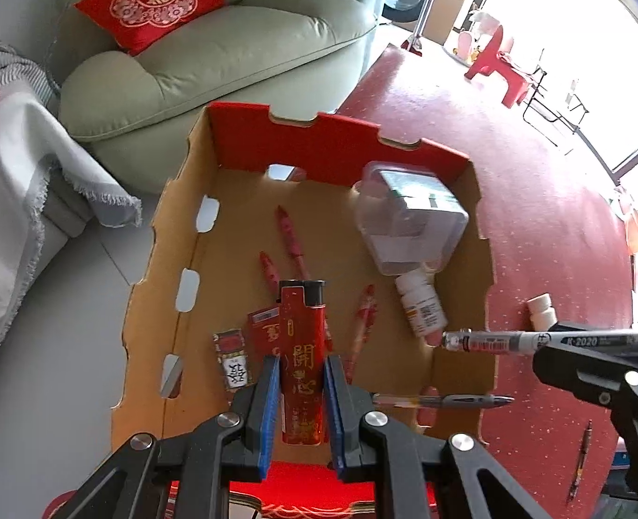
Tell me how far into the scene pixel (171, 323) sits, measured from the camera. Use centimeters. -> 20.4 cm.
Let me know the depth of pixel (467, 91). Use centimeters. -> 43.9 cm.
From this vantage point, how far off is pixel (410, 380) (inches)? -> 9.1 in.
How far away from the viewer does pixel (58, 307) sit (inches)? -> 25.3 in.
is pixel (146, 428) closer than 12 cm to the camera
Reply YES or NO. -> NO.
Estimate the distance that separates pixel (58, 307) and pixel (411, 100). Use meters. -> 1.097 m.
